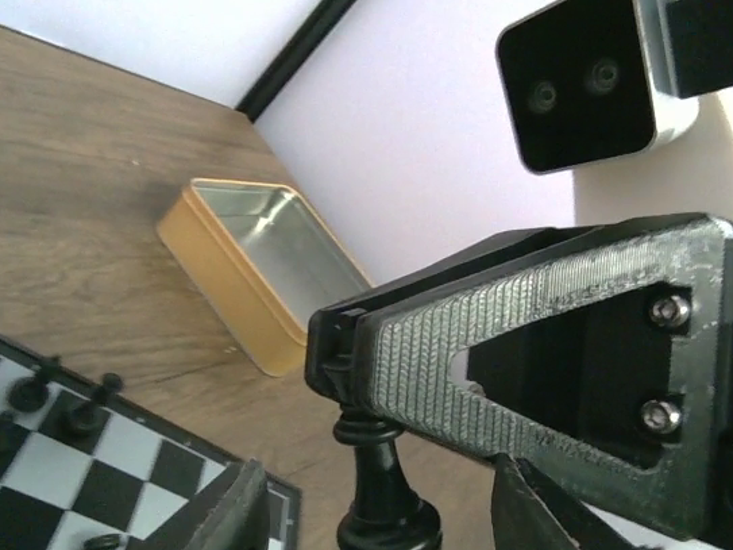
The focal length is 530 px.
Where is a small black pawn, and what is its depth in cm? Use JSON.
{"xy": [83, 422], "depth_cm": 28.0}
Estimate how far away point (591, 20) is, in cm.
13.0
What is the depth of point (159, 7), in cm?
63.7
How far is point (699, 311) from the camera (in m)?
0.103
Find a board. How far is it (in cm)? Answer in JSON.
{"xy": [19, 510], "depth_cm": 23.8}
